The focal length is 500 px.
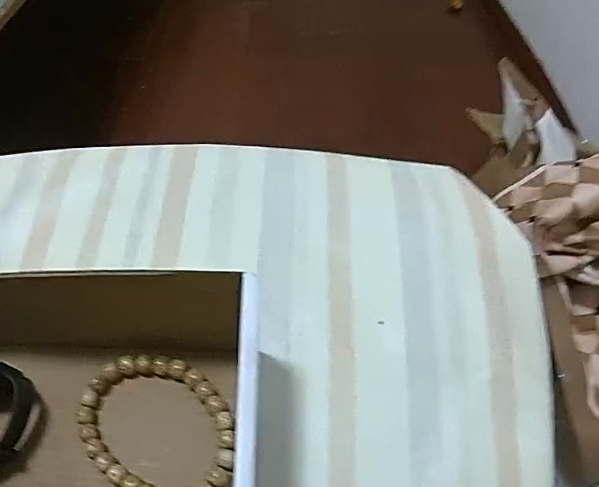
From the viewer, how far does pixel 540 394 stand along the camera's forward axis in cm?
23.0

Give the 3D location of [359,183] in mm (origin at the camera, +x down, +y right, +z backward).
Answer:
(-37, 36, -299)

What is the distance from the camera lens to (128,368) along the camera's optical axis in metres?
0.22

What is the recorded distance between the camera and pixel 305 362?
9.17 inches

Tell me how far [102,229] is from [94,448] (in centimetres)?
12.8

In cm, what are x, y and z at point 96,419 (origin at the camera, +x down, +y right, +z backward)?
(7.8, -9.5, -20.6)

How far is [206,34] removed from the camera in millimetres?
1195

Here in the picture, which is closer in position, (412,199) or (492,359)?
(492,359)

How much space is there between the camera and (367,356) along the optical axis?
0.24 metres

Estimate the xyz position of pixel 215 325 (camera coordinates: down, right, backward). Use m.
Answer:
(0.035, -0.036, -0.209)

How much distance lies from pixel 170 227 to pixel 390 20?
1.26m

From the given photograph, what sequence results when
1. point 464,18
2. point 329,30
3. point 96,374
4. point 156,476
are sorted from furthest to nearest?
point 464,18, point 329,30, point 96,374, point 156,476

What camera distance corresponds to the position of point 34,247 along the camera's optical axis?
264 mm

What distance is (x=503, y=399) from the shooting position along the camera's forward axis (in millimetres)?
227

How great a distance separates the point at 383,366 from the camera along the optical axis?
0.768ft

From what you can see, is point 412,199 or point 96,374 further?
point 412,199

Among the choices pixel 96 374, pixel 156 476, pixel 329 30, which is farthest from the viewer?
pixel 329 30

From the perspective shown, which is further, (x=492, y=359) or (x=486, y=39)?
(x=486, y=39)

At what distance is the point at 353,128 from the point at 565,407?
27.38 inches

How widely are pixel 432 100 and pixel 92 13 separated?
3.216 feet

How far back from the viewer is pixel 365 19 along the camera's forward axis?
50.90 inches

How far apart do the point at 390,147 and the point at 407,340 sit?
79.1cm

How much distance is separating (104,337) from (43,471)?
0.234ft
